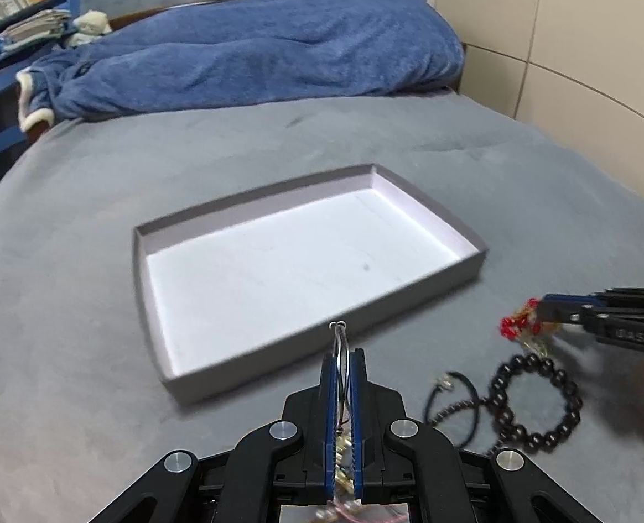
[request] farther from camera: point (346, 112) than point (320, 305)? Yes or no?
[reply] yes
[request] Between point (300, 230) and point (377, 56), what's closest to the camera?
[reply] point (300, 230)
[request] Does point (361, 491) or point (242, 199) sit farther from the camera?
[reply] point (242, 199)
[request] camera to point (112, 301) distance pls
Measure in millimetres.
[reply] ~278 millimetres
